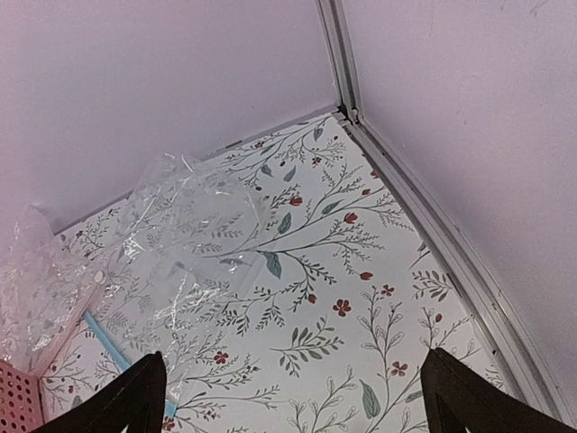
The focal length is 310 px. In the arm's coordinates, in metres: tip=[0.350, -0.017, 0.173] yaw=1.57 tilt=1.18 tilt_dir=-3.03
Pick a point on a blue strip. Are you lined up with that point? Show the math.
Blue strip: pixel (108, 347)
Spot straight below the gripper: (347, 409)
Offset right in the picture ≈ -0.276 m
Offset up in the picture ≈ 0.062 m
Picture right, in the arm's axes = (cos(yaw), sin(yaw)) = (cos(1.57), sin(1.57)) = (0.001, 1.000)
Picture up, in the arm's axes = (-sin(yaw), cos(yaw)) = (-1.000, 0.001)
Move = offset right × picture right + offset up × picture up = -0.276 × (0.001, 1.000) + 0.062 × (-1.000, 0.001) = (-0.062, -0.276) m
New position = tip + move = (0.350, -0.017) + (-0.062, -0.276) = (0.288, -0.293) m
Distance to move = √((-0.062)² + (-0.276)²) = 0.283 m
Lined up (within 0.02 m)? 0.283 ≥ 0.02, so no
